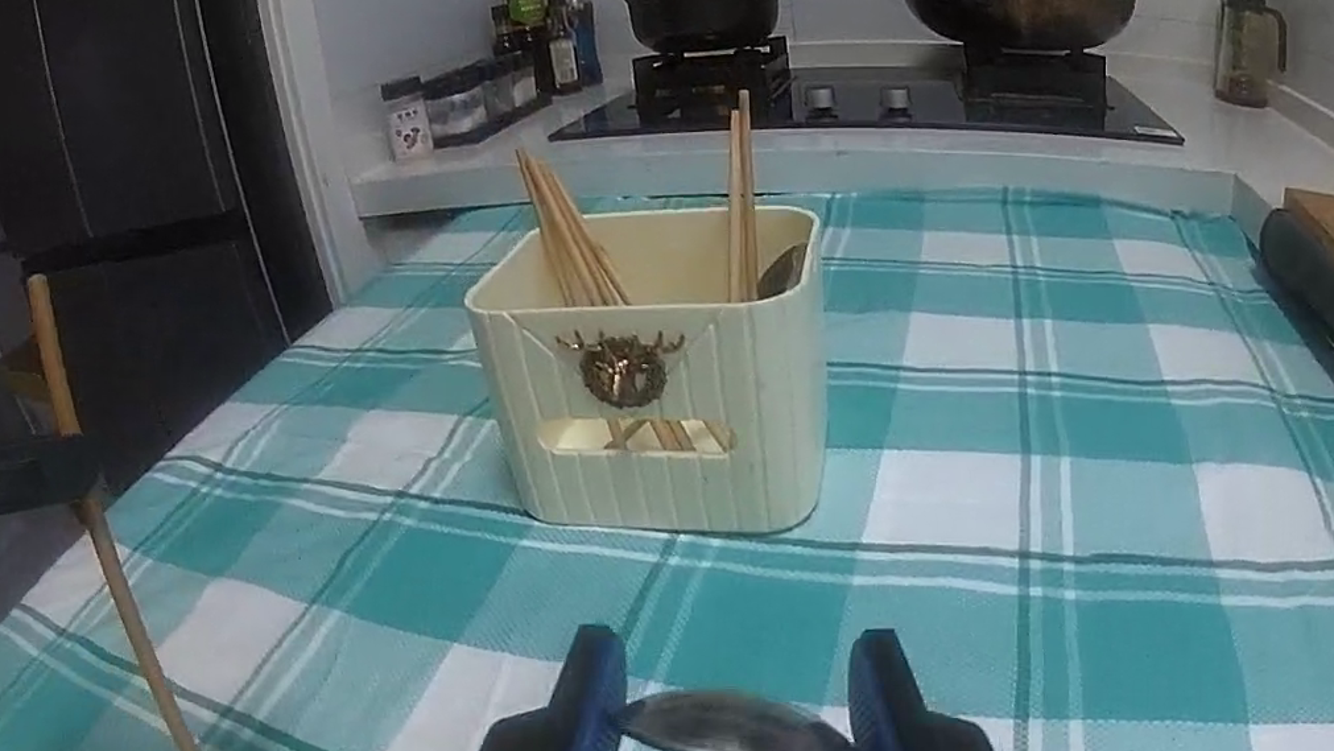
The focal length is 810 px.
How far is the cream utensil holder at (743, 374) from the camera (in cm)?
37.7
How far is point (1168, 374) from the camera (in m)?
0.48
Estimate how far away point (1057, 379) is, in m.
0.49
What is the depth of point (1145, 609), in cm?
32.2
